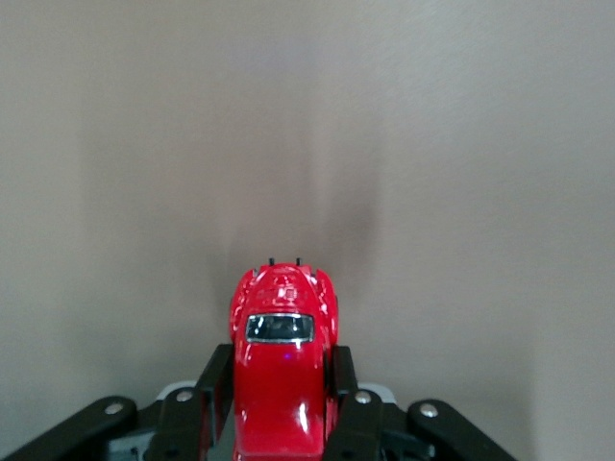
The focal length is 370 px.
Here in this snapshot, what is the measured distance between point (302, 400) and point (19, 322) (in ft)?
0.496

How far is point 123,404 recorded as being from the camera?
0.110 meters

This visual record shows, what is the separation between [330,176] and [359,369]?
3.77 inches

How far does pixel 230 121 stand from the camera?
172mm

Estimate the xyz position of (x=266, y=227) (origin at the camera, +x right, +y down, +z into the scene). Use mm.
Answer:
(-21, -2, 177)

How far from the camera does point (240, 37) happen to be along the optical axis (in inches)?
6.64

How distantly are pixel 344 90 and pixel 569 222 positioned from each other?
0.123 m

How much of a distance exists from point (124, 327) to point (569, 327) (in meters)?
0.219

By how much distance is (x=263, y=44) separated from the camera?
169mm

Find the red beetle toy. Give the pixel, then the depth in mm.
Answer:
(284, 370), 135 mm

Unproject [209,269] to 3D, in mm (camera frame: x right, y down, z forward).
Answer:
(-49, 18, 180)

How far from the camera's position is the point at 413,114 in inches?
6.74

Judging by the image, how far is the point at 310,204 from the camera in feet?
0.577

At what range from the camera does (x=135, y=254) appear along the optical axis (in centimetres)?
17.9

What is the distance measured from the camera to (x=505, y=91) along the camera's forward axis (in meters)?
0.170
